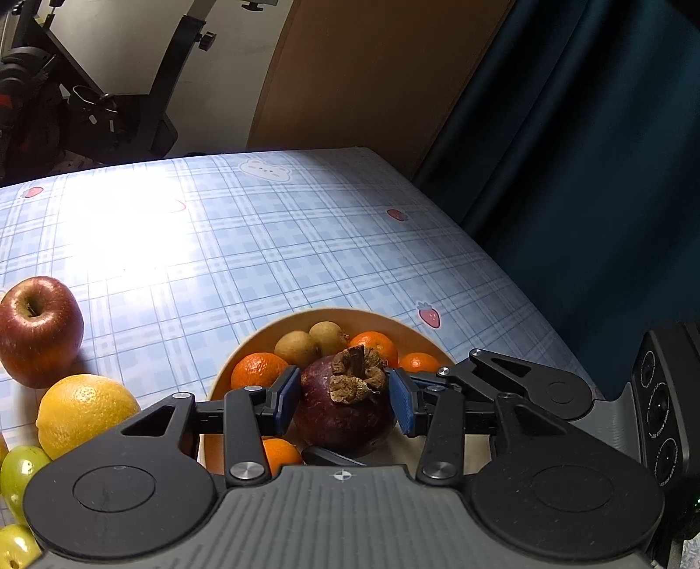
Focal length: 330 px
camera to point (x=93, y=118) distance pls 18.2 inches
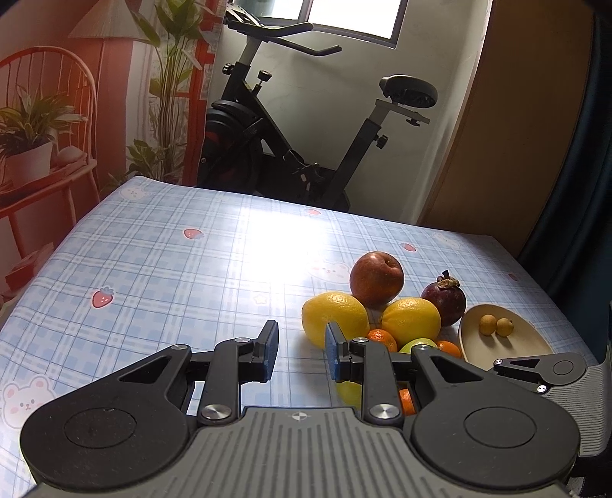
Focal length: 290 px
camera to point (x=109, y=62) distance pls 19.1 inches
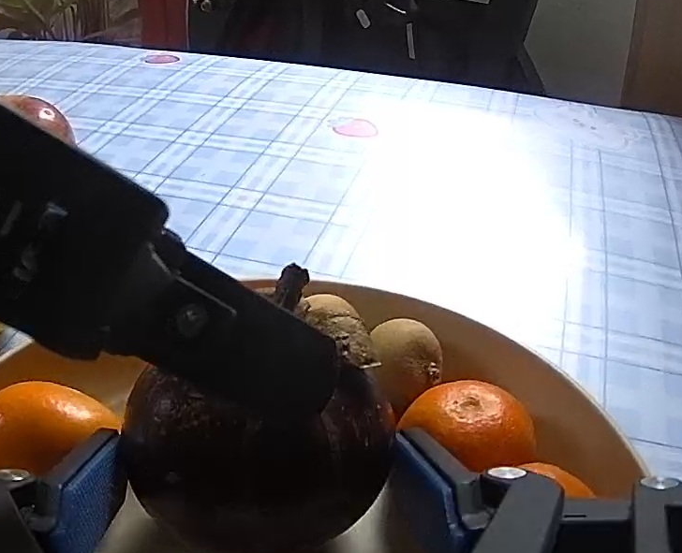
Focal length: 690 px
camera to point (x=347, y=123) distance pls 15.0 inches
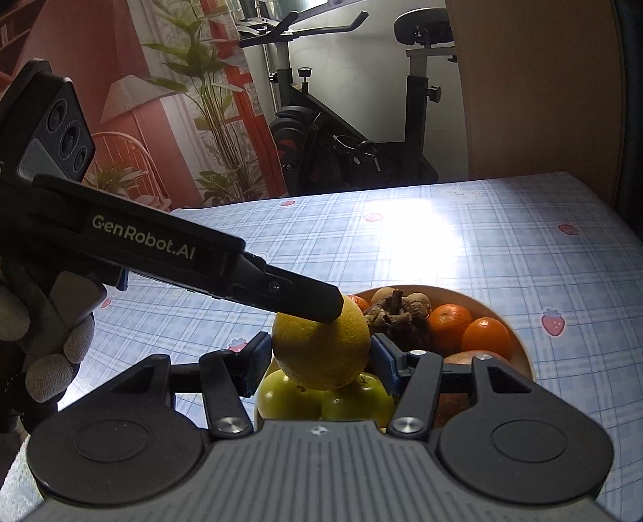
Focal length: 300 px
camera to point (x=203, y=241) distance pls 3.8 inches
